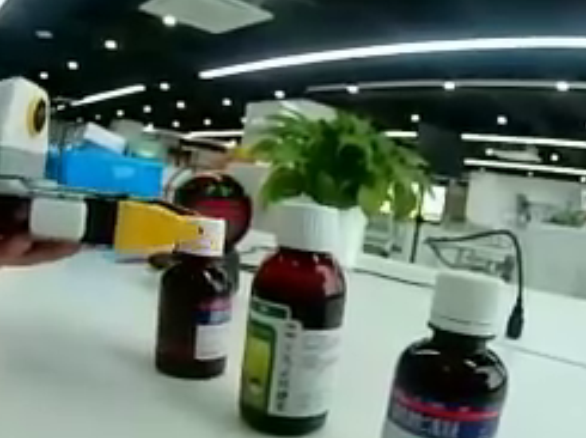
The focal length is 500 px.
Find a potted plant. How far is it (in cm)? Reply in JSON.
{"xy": [338, 163], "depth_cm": 95.1}
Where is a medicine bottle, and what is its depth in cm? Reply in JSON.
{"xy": [448, 379], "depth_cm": 18.1}
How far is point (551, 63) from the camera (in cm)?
415.0
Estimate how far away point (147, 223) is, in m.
0.281
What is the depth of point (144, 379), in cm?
29.8
